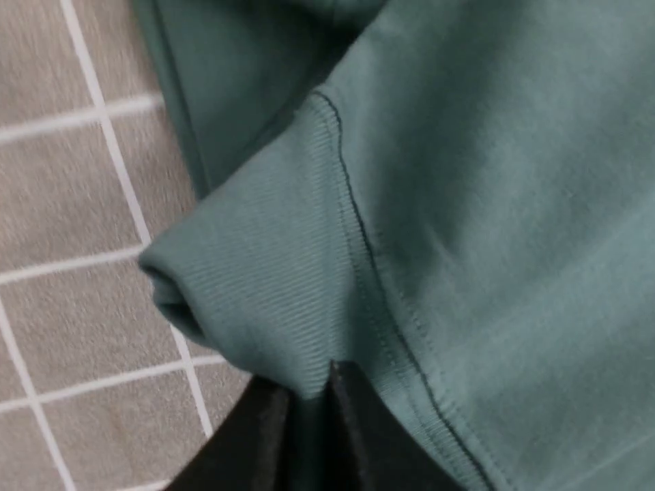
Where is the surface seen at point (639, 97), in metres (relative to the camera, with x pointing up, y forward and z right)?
(0.040, 0.171, 0.083)

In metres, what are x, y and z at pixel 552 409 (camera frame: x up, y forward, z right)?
(-0.049, 0.189, 0.067)

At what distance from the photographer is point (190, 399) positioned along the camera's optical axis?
0.618ft

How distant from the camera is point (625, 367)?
0.19 m

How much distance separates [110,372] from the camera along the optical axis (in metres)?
0.18

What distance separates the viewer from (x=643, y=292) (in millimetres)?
188

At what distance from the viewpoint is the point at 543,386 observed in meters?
0.19

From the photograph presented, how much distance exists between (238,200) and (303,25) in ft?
0.21

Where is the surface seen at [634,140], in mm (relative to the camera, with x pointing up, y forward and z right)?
(28, 173, 83)

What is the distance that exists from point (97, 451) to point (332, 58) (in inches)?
5.41

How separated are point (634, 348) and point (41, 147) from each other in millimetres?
183

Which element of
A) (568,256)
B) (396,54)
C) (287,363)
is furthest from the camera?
(568,256)

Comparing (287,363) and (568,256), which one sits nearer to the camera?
(287,363)

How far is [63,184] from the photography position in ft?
0.56

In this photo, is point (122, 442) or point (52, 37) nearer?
point (52, 37)

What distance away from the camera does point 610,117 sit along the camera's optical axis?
171 mm

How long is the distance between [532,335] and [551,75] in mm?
72

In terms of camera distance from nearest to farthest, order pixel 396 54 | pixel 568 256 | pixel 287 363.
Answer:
1. pixel 287 363
2. pixel 396 54
3. pixel 568 256

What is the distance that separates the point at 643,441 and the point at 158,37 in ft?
0.61

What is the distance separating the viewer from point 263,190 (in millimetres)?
122

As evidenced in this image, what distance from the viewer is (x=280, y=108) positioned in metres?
0.17

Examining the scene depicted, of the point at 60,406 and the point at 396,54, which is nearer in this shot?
the point at 396,54

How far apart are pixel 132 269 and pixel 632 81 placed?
147 mm
